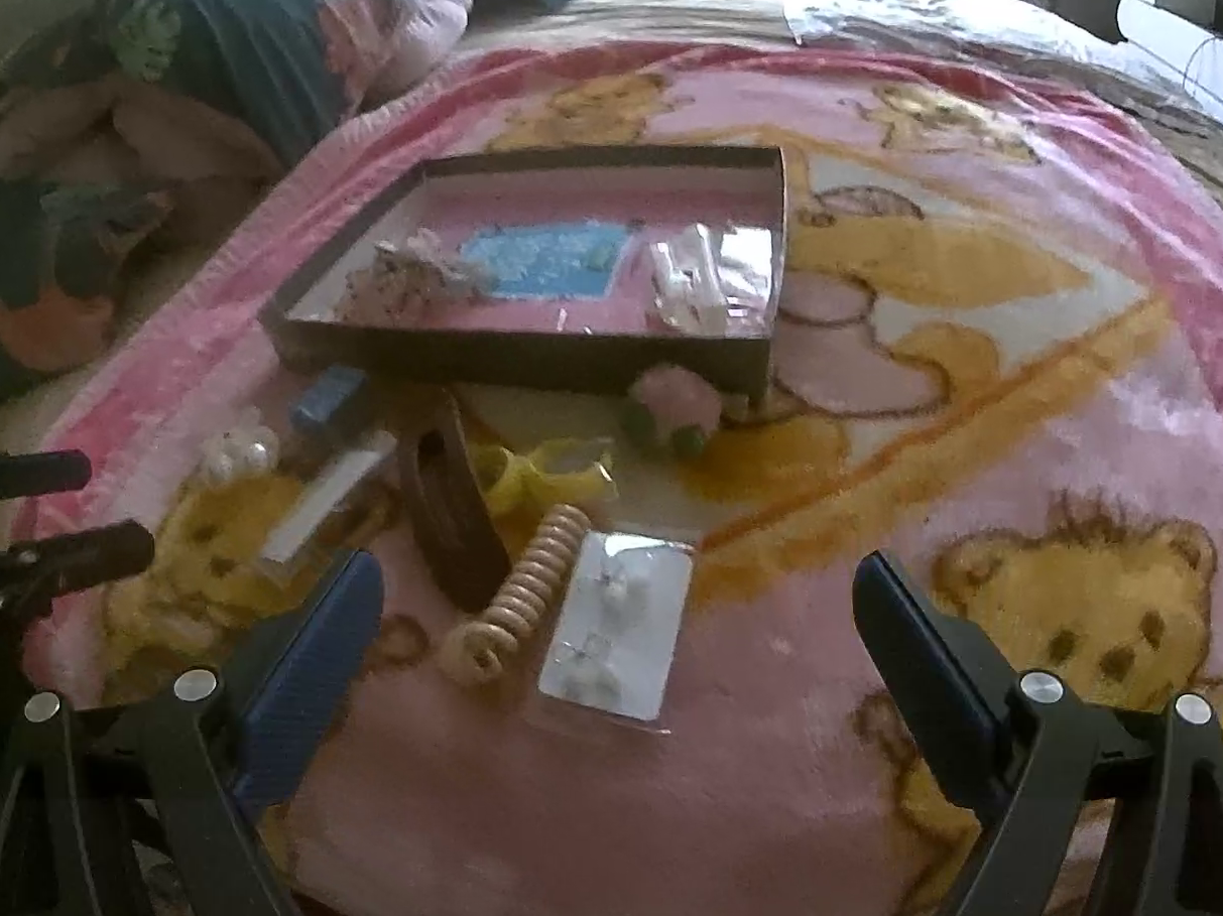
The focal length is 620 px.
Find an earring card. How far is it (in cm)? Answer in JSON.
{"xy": [618, 624], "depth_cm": 19.8}
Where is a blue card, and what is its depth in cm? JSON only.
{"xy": [542, 260], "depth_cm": 39.3}
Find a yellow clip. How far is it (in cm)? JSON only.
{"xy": [542, 478], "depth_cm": 24.5}
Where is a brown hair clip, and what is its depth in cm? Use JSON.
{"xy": [452, 523], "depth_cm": 23.1}
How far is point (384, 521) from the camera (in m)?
0.253
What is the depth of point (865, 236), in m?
0.385
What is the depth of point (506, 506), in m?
0.246
